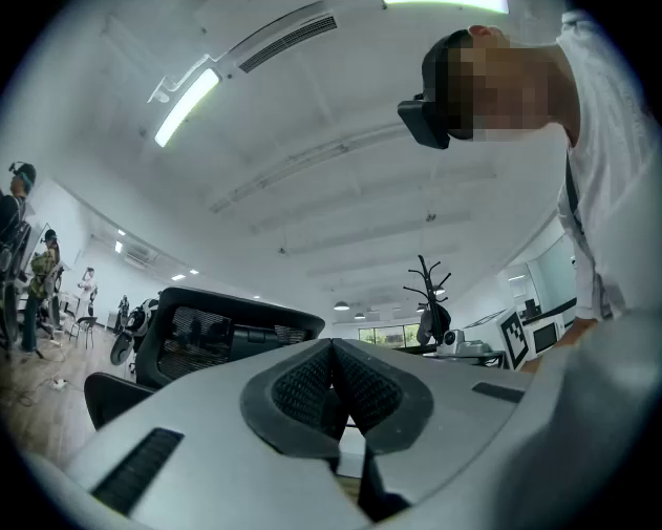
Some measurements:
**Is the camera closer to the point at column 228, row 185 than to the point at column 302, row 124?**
no

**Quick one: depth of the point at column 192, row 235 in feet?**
10.8 feet

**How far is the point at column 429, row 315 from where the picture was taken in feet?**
4.4 feet

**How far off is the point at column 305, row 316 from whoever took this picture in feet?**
1.0 feet

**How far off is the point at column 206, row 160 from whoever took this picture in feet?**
8.2 feet

